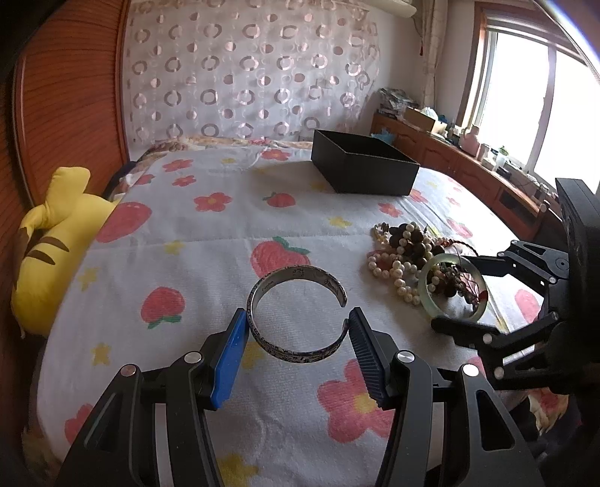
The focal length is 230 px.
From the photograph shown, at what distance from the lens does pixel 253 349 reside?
0.424 feet

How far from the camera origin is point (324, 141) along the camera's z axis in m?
0.310

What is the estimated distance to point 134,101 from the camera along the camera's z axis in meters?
1.264

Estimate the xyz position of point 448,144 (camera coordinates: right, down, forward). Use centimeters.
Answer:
(113.6, -84.6, 133.9)

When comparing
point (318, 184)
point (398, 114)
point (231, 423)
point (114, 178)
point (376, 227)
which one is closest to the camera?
point (231, 423)

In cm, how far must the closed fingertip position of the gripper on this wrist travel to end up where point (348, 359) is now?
4.3

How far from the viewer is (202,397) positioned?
0.061 metres

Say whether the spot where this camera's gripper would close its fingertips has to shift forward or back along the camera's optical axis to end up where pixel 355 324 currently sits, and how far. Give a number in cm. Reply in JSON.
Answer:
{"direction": "back", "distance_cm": 2.6}

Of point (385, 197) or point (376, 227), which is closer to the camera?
point (376, 227)

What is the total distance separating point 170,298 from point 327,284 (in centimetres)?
11.1

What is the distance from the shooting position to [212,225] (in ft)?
0.698

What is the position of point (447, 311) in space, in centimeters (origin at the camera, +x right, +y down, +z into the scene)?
(12.9, 4.9, 16.8)

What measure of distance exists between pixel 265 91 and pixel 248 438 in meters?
2.159

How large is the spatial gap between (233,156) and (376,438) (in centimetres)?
41.3

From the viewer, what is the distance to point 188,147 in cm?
101.3

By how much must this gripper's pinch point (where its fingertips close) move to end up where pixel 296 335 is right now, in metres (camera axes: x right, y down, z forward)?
(-0.002, 0.016, 0.011)

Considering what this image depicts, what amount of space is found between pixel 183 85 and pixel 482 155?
2.418m

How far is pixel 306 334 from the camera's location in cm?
14.2

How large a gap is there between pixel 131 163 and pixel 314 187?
1.129 meters

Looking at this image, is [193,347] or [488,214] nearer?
[193,347]

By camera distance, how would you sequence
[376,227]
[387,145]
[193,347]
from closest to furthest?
[193,347] → [376,227] → [387,145]

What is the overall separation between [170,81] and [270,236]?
2.074 m

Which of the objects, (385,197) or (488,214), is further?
(488,214)

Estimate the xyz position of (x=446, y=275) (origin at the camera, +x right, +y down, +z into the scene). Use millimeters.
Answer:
(131, 18, 176)

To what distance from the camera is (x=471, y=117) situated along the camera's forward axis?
134.6 cm

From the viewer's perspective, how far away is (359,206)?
275 millimetres

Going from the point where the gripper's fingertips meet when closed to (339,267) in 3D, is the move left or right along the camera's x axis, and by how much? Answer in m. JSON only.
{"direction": "right", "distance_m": 0.034}
